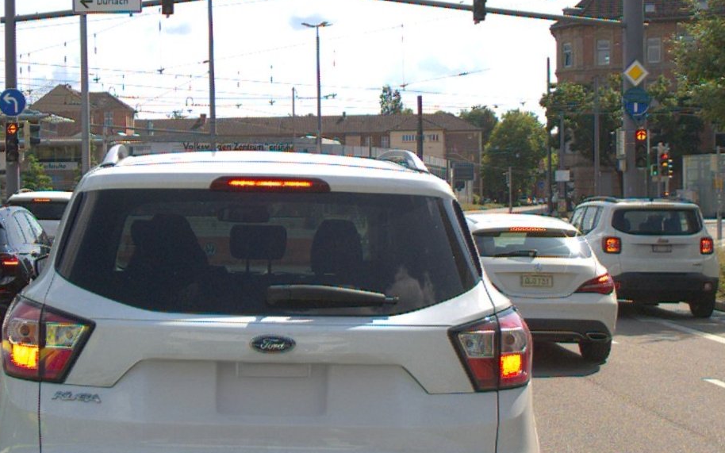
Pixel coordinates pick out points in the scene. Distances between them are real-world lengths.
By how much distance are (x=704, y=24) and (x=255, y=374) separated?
1968cm

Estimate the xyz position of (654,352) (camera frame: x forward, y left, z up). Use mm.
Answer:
(14089, -3071, -1273)

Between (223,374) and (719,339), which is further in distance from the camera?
(719,339)

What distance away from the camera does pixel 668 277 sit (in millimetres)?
18632

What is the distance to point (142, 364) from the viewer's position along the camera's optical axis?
3556mm

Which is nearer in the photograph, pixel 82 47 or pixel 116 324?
pixel 116 324

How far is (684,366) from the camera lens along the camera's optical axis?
42.2 feet

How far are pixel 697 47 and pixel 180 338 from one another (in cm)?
1935

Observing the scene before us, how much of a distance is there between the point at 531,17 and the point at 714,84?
757 cm

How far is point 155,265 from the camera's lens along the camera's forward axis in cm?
365

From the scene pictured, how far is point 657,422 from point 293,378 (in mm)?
6473

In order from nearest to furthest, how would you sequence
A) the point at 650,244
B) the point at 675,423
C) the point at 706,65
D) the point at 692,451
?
the point at 692,451 → the point at 675,423 → the point at 650,244 → the point at 706,65

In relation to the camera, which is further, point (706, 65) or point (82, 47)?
point (82, 47)

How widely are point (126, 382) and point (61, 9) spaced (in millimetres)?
24628

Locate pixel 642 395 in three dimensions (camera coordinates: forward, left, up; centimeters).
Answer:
(1089, -229, -132)

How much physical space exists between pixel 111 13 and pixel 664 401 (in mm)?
19262

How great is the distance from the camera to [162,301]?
3525mm

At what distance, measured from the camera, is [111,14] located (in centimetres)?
2733

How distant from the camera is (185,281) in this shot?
364cm

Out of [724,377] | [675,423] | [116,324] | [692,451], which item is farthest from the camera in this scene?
[724,377]

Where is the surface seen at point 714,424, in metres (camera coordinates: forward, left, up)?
(9.59, -2.51, -1.36)

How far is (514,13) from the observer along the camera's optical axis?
2900cm

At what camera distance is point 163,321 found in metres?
3.55
